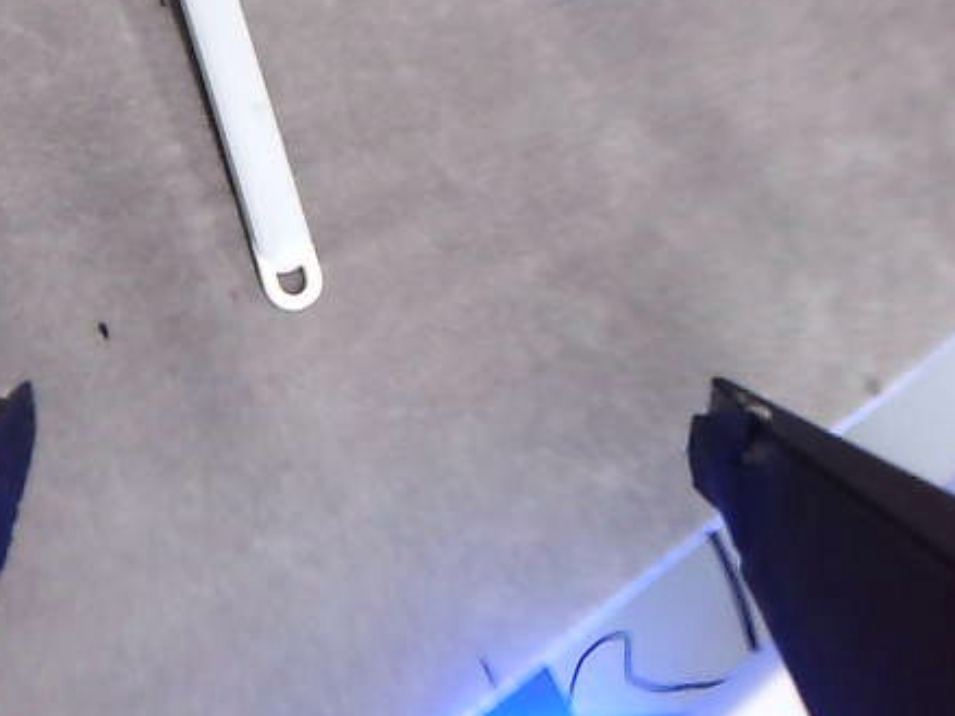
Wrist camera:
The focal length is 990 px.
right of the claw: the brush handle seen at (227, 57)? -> no
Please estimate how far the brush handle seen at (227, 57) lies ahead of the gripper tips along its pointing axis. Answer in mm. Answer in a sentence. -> Along the gripper's pointing direction, the brush handle seen at (227, 57) lies ahead of the fingertips by 221 millimetres.
